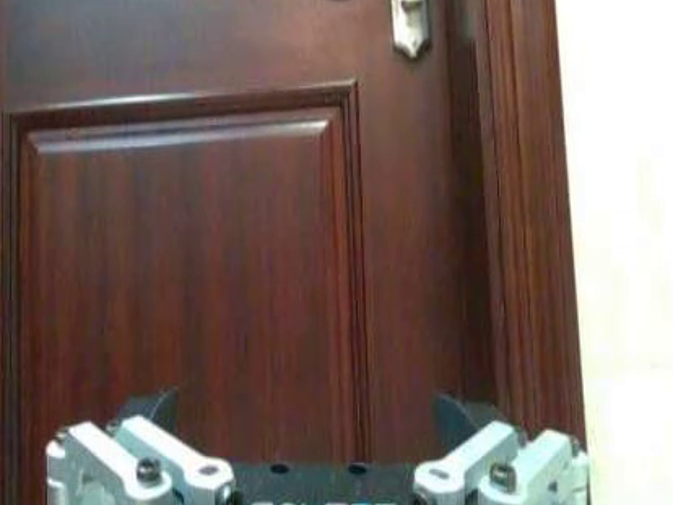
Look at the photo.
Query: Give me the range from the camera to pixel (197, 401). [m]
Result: Pixel (197, 401) sits about 0.626 metres away.
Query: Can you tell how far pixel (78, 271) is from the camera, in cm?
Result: I'd say 62.6 centimetres.
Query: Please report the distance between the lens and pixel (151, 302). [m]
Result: It's about 0.629 metres away.
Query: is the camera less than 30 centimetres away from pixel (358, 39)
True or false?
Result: false
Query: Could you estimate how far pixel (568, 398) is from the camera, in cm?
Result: I'd estimate 52.7 centimetres.
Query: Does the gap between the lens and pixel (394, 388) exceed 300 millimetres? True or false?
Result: true
